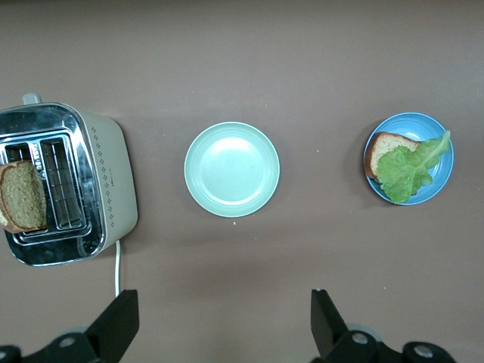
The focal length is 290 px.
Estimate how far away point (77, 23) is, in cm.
59.4
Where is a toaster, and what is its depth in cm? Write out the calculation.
Position in the image: (76, 149)
Edge pixels: (62, 103), (74, 261)
Size in the image = √((74 - 62)² + (261 - 103)²) = 158 px
True size ≈ 24.2 cm
Depth = focal length · true size / size in the image = 290 · 24.2 / 158 = 44.4 cm
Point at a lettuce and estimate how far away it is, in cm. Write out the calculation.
Position in the image: (402, 170)
Edge pixels: (381, 188), (449, 136)
Size in the image = √((449 - 381)² + (188 - 136)²) = 86 px
True size ≈ 17.1 cm
Depth = focal length · true size / size in the image = 290 · 17.1 / 86 = 57.7 cm
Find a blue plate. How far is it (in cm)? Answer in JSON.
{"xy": [417, 126], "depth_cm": 63.3}
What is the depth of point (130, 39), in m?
0.601
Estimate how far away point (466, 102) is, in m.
0.639
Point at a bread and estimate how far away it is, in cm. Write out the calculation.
Position in the image: (23, 197)
Edge pixels: (23, 161), (23, 231)
Size in the image = 231 - 161 = 70 px
True size ≈ 10.5 cm
Depth = focal length · true size / size in the image = 290 · 10.5 / 70 = 43.5 cm
